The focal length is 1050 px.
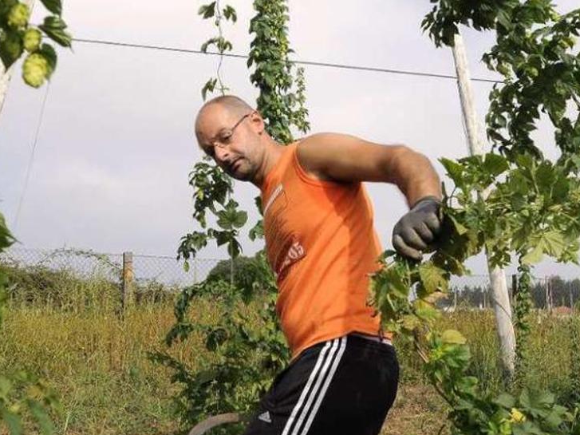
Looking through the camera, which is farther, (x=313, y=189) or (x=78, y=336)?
(x=78, y=336)

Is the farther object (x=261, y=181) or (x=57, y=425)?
(x=57, y=425)

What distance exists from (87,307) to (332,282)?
752cm

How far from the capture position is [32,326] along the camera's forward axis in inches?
368

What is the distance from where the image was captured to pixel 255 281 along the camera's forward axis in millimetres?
6205

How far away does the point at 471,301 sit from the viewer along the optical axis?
485 inches

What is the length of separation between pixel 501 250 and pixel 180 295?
12.3 ft

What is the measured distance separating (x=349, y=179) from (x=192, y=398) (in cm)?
340

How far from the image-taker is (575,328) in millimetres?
10389

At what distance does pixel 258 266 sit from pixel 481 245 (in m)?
3.34

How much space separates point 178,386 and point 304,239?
244 inches

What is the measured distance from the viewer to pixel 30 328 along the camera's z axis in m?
9.31

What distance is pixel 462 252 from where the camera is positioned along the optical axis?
9.25 ft

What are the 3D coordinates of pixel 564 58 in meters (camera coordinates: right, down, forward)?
(1.04, -0.60, 4.01)

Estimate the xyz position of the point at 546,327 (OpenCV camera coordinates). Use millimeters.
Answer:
(2717, 1165, 11146)

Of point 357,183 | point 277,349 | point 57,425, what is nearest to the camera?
point 357,183

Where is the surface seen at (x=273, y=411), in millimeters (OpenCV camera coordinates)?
(-47, 546, 2960)

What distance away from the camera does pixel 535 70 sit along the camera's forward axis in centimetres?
402

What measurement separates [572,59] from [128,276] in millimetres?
8070

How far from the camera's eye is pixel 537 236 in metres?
2.90

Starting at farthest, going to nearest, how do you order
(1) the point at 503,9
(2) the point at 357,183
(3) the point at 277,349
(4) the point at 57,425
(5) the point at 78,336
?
(5) the point at 78,336 → (4) the point at 57,425 → (3) the point at 277,349 → (1) the point at 503,9 → (2) the point at 357,183

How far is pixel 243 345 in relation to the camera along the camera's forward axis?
241 inches

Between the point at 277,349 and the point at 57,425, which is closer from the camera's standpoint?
the point at 277,349
